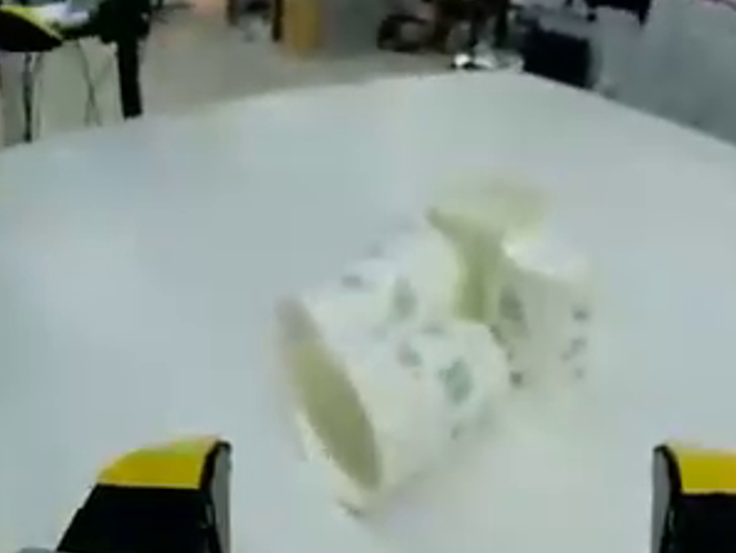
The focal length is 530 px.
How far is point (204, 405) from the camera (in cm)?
23.2
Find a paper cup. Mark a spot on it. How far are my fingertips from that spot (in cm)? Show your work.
Where the fingertips would meet: pixel (477, 433), depth ≈ 12.8 cm
Paper cup: pixel (538, 308), depth ≈ 23.2 cm
Forward = object depth - fingertip depth = 23.2 - 12.8 = 10.4 cm
Right of the fingertips ≈ 3.6 cm
Down from the fingertips ≈ -1.5 cm
Total distance = sqrt(forward^2 + right^2 + down^2) = sqrt(10.4^2 + 3.6^2 + (-1.5)^2) = 11.1 cm
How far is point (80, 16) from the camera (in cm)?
51.4
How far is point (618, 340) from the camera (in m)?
0.32
